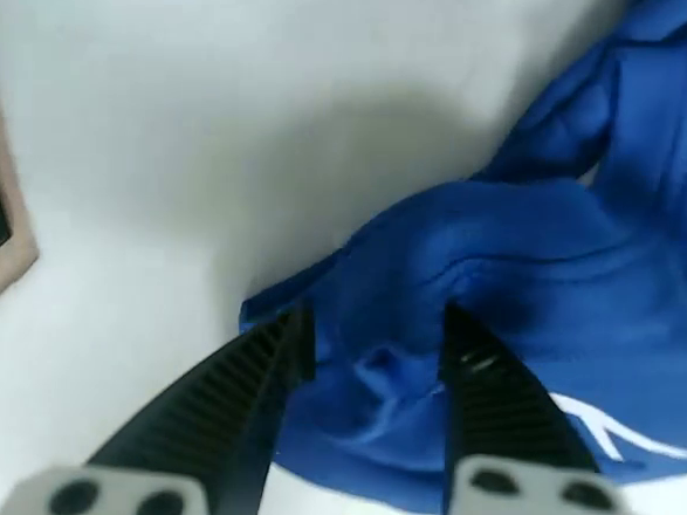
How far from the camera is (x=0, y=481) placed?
15.8 cm

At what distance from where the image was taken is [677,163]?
0.124 metres

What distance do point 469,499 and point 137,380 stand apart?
0.110 m

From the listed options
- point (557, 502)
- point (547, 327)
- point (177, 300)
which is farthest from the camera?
point (177, 300)

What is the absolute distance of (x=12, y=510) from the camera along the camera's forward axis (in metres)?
0.068

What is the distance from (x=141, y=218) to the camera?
140mm

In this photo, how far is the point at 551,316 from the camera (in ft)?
0.402

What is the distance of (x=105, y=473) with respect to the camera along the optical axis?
7.5 cm

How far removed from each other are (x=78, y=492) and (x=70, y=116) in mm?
96

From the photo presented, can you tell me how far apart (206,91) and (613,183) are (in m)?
0.102

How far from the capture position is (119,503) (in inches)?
2.79

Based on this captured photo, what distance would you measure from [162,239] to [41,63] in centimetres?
5.1

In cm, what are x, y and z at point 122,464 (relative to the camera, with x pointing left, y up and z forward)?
(3.4, -3.2, 8.2)

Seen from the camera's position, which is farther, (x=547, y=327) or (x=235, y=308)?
(x=235, y=308)

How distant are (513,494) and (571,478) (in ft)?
0.035

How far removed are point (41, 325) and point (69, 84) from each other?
0.065m

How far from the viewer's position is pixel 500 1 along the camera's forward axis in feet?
0.435

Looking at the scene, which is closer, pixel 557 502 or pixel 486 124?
pixel 557 502

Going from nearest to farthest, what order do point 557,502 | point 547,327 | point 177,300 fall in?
point 557,502
point 547,327
point 177,300

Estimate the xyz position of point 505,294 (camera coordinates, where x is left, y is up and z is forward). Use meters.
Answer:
(-0.038, -0.009, 0.125)

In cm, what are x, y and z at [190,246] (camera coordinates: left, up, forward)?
(4.1, 0.3, 14.3)

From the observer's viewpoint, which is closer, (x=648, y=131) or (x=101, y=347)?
(x=648, y=131)

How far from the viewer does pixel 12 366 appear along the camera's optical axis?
5.84 inches
